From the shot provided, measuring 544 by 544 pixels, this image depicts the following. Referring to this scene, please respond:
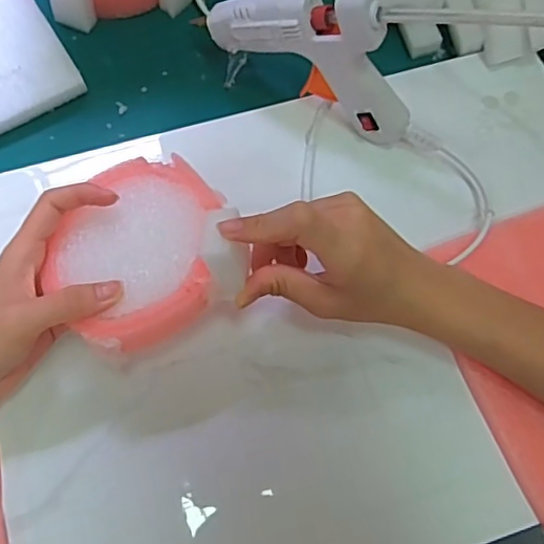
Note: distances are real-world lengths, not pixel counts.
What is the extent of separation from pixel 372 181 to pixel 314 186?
0.040 m

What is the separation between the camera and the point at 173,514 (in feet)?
1.074

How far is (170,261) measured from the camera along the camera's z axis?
11.83 inches

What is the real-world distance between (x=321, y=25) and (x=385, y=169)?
0.108 meters

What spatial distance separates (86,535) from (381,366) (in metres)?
0.191

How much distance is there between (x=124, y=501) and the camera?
32.5cm

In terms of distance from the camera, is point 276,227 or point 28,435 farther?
point 28,435

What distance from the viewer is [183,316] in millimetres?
294

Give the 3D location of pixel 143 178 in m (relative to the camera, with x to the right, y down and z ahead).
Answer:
(-0.073, -0.052, 0.325)

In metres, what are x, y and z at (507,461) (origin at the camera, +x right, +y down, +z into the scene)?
(0.131, 0.107, 0.354)

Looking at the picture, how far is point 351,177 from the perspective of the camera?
405 mm

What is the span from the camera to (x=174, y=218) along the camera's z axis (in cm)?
31.0

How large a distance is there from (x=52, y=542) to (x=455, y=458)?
0.753 ft

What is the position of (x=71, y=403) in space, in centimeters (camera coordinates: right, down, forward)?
(-11.7, 7.5, 33.8)

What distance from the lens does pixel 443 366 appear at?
0.368 metres

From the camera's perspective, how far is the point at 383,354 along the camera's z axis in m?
0.367

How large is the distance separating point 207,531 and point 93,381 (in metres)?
0.105

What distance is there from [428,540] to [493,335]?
12.3cm

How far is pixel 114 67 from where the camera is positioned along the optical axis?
1.385 feet
